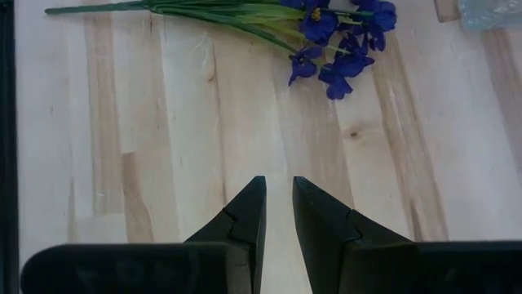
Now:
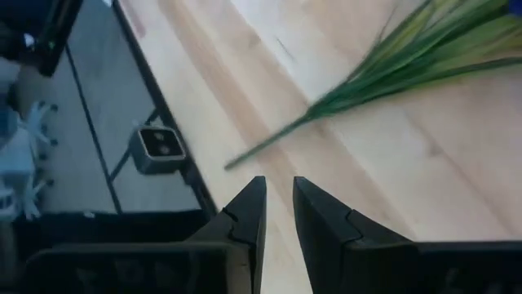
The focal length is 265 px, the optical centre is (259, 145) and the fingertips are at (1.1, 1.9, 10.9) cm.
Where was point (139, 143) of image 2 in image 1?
out of view
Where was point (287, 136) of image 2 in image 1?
[121, 13]
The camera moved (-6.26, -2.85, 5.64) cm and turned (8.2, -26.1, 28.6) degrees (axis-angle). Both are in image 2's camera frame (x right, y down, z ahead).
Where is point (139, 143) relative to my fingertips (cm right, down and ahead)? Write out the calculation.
In image 1: out of view, so can't triangulate
Estimated depth ≈ 26.6 cm
Right of the camera ≈ -12.2 cm
Down from the camera ≈ -0.2 cm
Offset = (right, down, depth) - fingertips = (-12.2, -0.2, 26.6) - (1.1, 1.9, 10.9) = (-13.3, -2.1, 15.7) cm
Would the fingertips close on that exact spot? no
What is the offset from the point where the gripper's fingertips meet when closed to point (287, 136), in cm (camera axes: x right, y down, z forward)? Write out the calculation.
In image 1: (121, 13)
Lens distortion: small
Corrected for the turn = (121, 13) rotated by (-8.2, 26.1, -28.6) degrees = (223, 111)
Disparity in x = 223 - 287 = -64 px
Pixels from centre = 223 - 259 = -36 px
Depth = (focal length × move right - pixels from centre × move ahead) / disparity = (265 × (-6.26) - (-36) × 5.64) / (-64) = (-1658.9 - (-203.04)) / (-64) = -1455.86 / (-64) = 22.7 cm
Right of the camera = (x - centre x) × depth / focal length = (287 - 259) × 22.7 / 265 = 2.4 cm
Down from the camera = (y - centre y) × depth / focal length = (136 - 145) × 22.7 / 265 = -0.8 cm
Offset = (right, down, depth) - fingertips = (2.4, -0.8, 22.7) - (1.1, 1.9, 10.9) = (1.3, -2.7, 11.8) cm
Would the fingertips close on that exact spot? no
